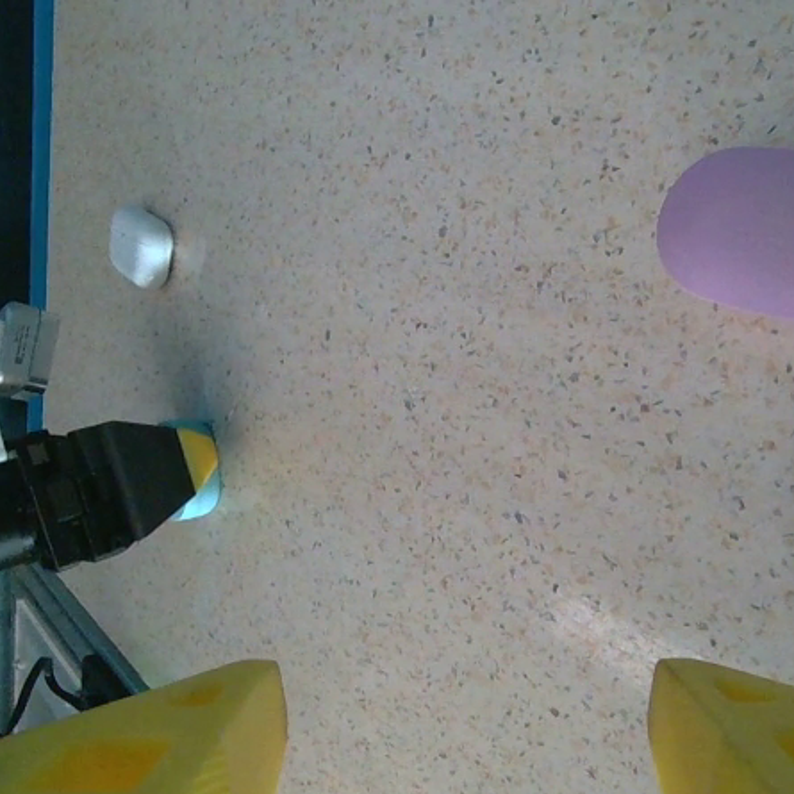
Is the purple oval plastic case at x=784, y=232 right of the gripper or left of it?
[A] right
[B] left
[A]
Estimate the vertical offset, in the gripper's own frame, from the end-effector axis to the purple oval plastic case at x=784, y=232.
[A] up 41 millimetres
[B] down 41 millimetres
[A]
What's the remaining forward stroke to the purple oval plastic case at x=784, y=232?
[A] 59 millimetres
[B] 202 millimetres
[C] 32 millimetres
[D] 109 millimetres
[D]
